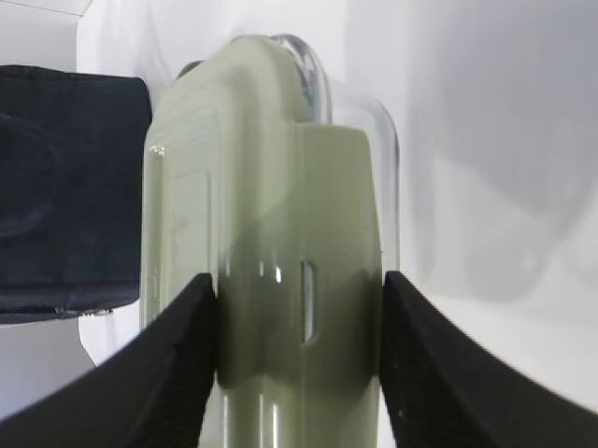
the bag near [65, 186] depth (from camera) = 40.7 centimetres
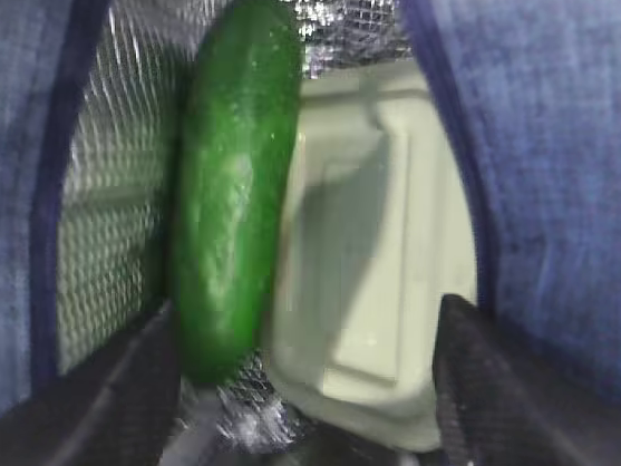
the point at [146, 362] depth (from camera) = 9.9 centimetres
